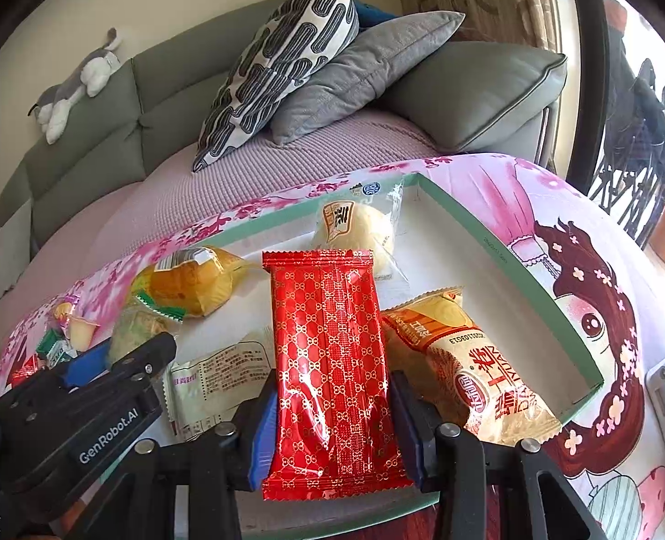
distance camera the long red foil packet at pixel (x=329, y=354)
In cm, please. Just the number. 11.0
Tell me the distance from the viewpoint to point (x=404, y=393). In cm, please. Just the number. 9.3
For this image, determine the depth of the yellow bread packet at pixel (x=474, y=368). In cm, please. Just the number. 8.9
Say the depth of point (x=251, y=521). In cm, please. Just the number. 9.7
